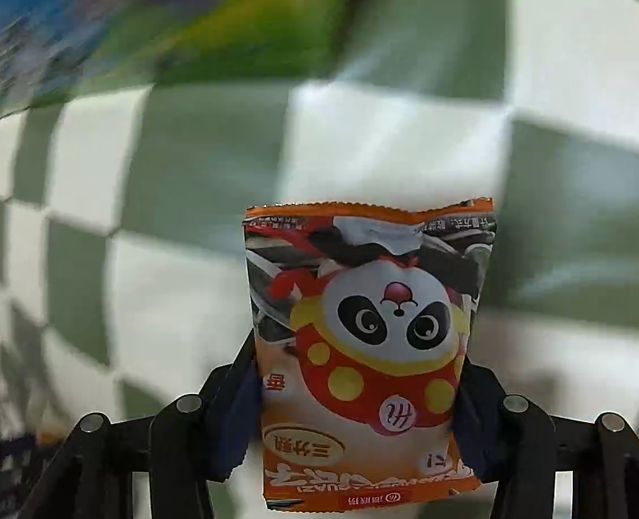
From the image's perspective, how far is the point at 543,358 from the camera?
8.5 centimetres

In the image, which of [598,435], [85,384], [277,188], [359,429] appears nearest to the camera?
[598,435]

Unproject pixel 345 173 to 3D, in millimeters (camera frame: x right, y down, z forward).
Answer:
(8, -27, 107)

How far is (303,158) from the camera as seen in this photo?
11.2cm

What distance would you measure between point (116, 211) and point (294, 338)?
0.353 feet

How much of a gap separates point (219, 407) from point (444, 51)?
12.5 centimetres

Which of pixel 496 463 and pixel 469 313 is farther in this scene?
pixel 469 313

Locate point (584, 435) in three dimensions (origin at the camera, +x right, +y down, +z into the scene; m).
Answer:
(0.064, 0.045, 0.059)

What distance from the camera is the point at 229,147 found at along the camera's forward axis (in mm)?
122

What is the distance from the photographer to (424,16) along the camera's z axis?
9.7 cm

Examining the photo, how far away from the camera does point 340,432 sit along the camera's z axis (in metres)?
0.087

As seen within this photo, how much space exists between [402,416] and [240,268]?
0.071 m

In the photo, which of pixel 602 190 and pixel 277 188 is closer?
pixel 602 190

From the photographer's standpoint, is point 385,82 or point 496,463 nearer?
point 496,463

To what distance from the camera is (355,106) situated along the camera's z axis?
0.348 feet

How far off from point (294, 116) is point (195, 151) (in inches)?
1.68

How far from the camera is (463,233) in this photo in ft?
0.274

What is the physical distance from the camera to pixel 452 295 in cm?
8.4

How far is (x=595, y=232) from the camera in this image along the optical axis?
78 millimetres

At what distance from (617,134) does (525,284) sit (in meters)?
0.058

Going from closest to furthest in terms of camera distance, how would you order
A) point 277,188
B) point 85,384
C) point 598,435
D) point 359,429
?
point 598,435 < point 359,429 < point 277,188 < point 85,384

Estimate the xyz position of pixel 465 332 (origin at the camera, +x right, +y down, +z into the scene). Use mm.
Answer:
(38, 19, 84)

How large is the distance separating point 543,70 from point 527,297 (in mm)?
73
